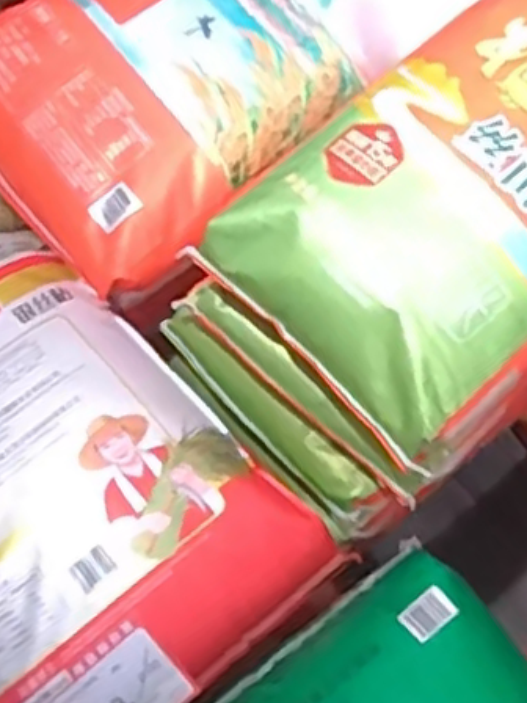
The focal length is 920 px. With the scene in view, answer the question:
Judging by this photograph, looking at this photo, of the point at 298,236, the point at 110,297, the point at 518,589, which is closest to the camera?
the point at 298,236

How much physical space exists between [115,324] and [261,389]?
161 mm

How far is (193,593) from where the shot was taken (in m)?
0.820

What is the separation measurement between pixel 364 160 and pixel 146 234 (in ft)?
0.856

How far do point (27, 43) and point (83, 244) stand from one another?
8.92 inches

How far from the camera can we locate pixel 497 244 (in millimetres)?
740

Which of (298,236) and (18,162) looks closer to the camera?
(298,236)

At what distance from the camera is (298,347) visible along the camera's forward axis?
2.595ft

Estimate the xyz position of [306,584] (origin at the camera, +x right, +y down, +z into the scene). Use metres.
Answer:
(0.041, 0.223, 0.864)

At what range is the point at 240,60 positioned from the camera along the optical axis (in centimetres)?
95.3

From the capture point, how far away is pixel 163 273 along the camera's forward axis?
0.949 metres

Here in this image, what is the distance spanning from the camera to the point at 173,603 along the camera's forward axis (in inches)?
31.95

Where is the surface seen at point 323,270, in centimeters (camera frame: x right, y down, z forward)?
(4.8, -6.4, 73.9)

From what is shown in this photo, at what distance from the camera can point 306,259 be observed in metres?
0.750

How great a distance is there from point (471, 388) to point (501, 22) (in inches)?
12.78

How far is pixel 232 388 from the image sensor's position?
93.0cm

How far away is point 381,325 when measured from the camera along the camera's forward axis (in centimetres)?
72.3

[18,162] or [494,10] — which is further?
[18,162]

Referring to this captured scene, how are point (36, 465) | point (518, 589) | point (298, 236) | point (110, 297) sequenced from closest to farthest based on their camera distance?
point (298, 236) → point (36, 465) → point (110, 297) → point (518, 589)

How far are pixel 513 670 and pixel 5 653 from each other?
0.438 meters

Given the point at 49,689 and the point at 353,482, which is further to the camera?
the point at 353,482

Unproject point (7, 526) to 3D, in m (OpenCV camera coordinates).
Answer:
(-0.234, 0.160, 0.821)

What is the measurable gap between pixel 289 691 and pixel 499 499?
0.891 meters
